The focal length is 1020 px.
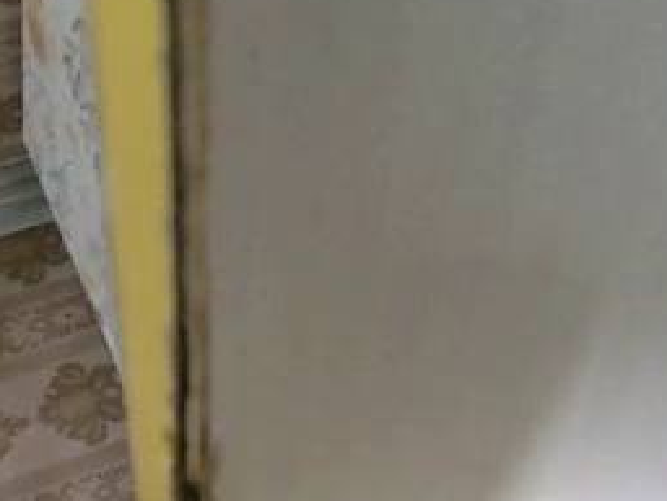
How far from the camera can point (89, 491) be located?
71.3cm

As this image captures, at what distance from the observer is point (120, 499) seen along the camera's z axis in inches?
28.22

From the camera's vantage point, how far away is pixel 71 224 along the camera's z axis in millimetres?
670

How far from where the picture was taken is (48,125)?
652mm

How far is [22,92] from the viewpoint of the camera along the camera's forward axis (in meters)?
0.721

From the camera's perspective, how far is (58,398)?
73.9 centimetres

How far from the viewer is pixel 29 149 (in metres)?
0.729
